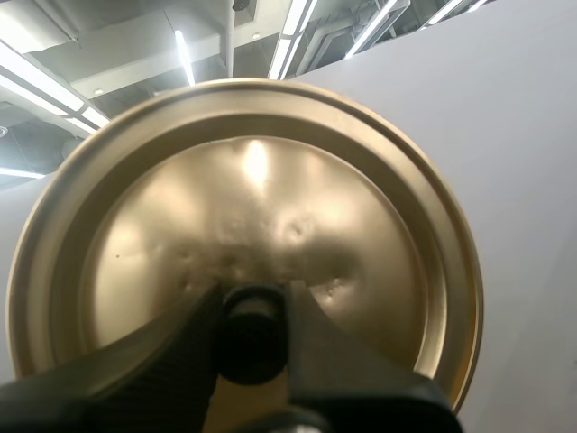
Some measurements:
Estimate the distance between the camera and the point at (38, 110). In m, please. Tell me briefly.
2.710 metres, roughly.
Looking at this photo, what's the depth of the point at (513, 149) in m? Tell me briefly.
Somewhere near 0.488 metres.
Guess how far the point at (462, 77) is from the lens. In m, please. Tell me briefly.
Looks like 0.483 metres.
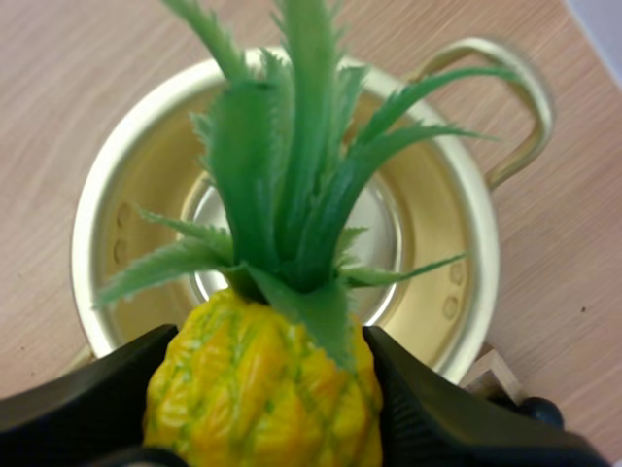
Estimate the distance between the camera and the point at (518, 51). In m, please. Tell me briefly.
0.209 metres, roughly.
Looking at this photo, what's the depth of the point at (554, 86) in m? Tell me briefly.
Somewhere near 0.211 metres.
Guess how far the point at (100, 241) is from the lens. In m, please. Tell me briefly.
Looks like 0.146 metres.
